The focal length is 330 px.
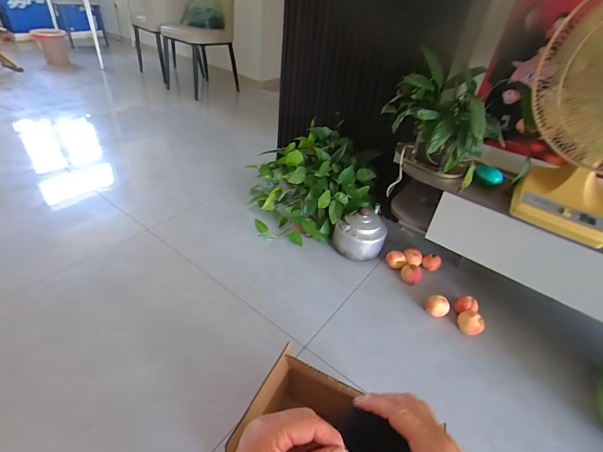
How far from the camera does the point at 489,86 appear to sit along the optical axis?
40.45 inches

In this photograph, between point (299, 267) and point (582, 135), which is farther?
point (299, 267)

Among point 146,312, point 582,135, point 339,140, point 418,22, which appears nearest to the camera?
point 582,135

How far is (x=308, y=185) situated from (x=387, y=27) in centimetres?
65.1

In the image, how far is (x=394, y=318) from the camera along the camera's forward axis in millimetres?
1060

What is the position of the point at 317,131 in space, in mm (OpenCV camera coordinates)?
(68, -400, 1389)

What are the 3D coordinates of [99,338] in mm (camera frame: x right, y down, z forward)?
(-575, 321, 935)

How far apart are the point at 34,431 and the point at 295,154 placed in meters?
1.077

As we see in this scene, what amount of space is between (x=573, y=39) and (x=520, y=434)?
88.9 centimetres

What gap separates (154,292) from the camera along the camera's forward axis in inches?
42.86

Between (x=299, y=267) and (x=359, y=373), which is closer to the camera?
(x=359, y=373)

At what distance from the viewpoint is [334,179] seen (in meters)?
1.292

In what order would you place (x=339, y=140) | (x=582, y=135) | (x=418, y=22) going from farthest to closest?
(x=339, y=140)
(x=418, y=22)
(x=582, y=135)

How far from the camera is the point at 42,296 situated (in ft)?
3.332

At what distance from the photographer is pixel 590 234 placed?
85.0 centimetres

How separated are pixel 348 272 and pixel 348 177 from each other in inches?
14.31

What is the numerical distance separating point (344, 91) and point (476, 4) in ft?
1.747

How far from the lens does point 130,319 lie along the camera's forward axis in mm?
1000

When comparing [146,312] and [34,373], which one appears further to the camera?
[146,312]

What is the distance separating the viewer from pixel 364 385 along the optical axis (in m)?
0.895

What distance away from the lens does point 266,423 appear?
0.289 metres

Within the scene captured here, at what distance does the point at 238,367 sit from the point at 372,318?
0.445 metres

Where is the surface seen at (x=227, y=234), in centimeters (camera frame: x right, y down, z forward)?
(-30.3, 3.7, 134.0)
